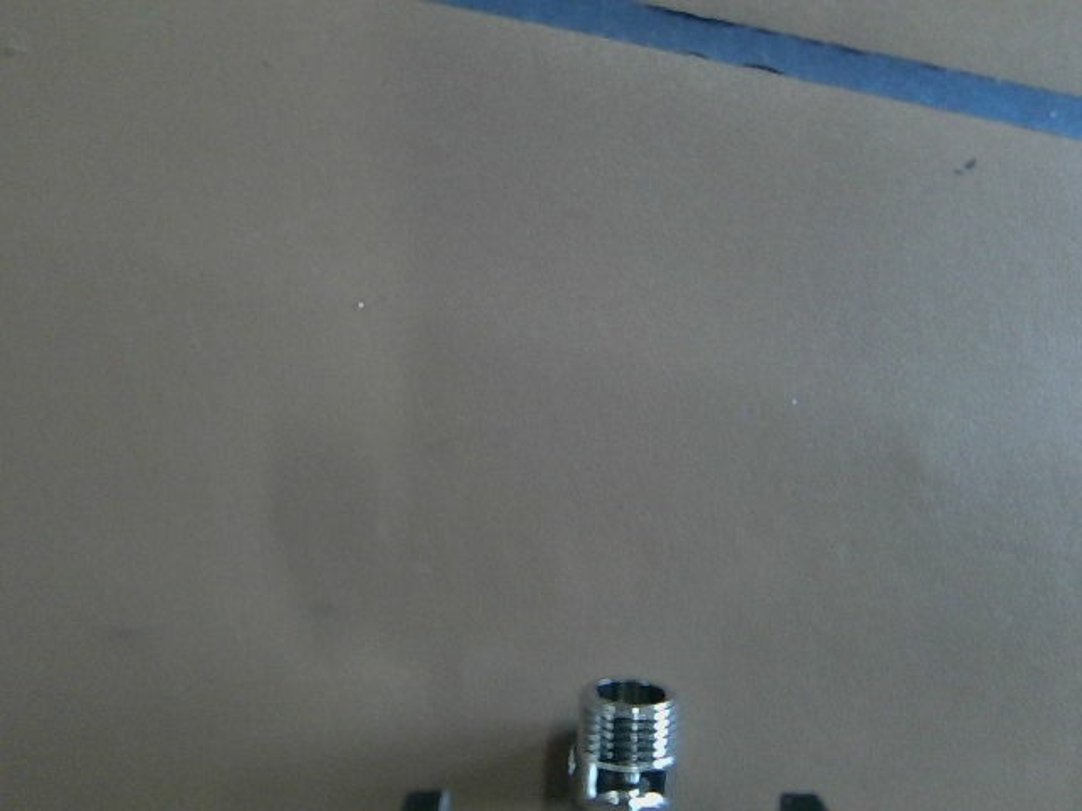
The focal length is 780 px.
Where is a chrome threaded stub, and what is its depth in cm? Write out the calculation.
Position in the image: (621, 764)
Endpoints: (575, 744), (675, 744)
Apparent size = 675 - 575 = 100 px
True size ~ 2.0 cm
Distance = focal length * true size / apparent size = 780 * 2.0 / 100 = 15.6 cm
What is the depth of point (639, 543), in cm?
18.8
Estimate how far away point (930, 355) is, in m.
0.188
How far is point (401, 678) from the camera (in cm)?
18.8
